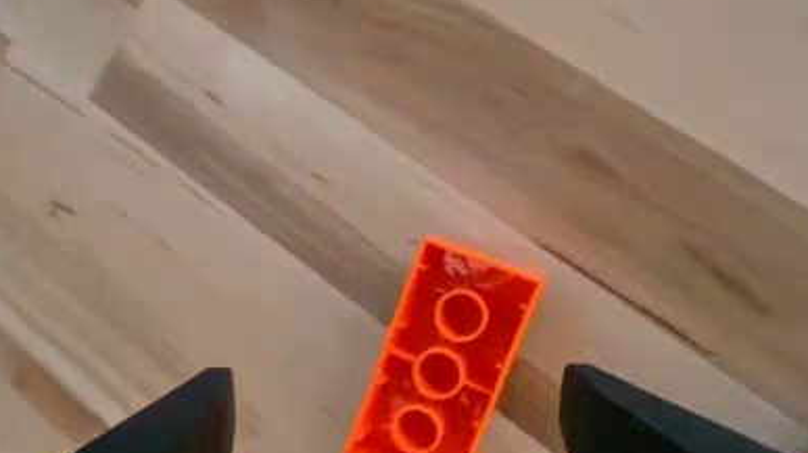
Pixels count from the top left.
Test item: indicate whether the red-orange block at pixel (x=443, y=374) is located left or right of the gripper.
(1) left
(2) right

2

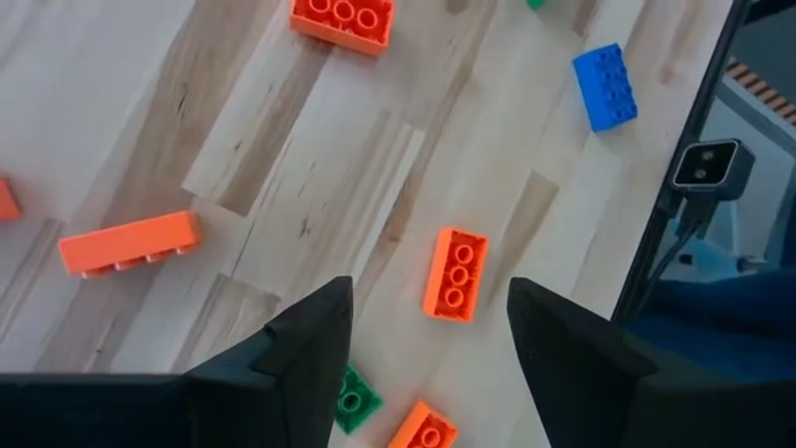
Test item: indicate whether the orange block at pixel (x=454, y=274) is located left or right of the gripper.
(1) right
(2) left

1

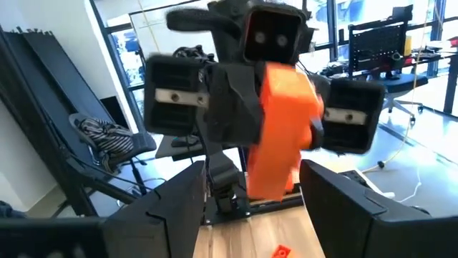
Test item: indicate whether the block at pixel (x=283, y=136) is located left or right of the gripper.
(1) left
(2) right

2

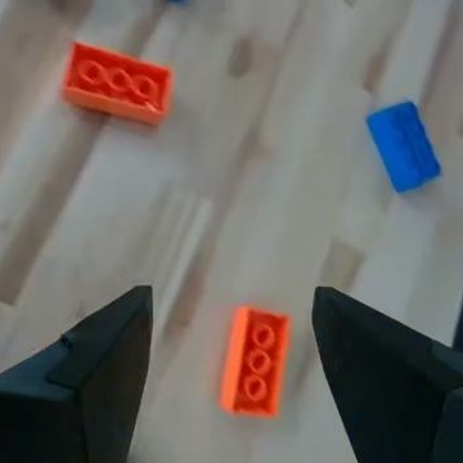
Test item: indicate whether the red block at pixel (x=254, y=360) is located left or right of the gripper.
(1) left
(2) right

2

